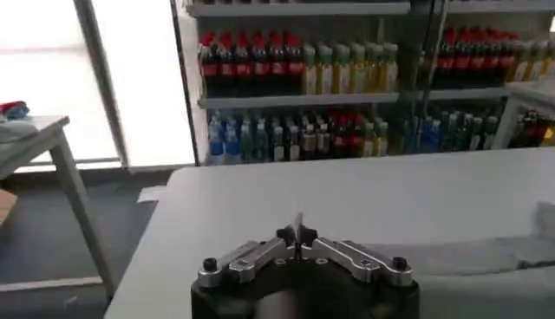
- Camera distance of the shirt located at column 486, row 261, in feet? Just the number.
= 1.1
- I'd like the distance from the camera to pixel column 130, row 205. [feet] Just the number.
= 5.8
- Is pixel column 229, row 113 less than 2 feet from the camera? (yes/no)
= No
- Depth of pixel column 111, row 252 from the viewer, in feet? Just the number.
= 4.7
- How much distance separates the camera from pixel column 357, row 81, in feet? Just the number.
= 4.1
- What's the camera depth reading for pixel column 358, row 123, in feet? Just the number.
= 4.3
